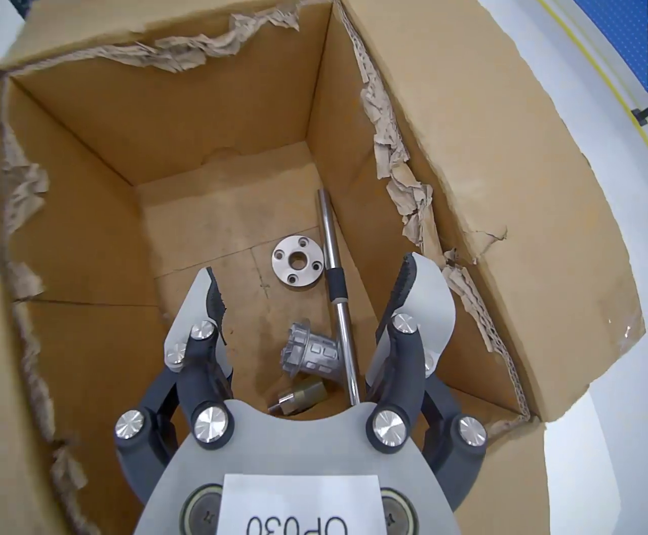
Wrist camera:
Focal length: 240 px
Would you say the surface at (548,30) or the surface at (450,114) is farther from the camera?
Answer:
the surface at (548,30)
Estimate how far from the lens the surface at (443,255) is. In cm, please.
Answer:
about 15.3 cm
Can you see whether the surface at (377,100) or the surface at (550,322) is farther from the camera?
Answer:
the surface at (377,100)
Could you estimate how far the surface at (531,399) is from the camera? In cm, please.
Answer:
about 12.3 cm
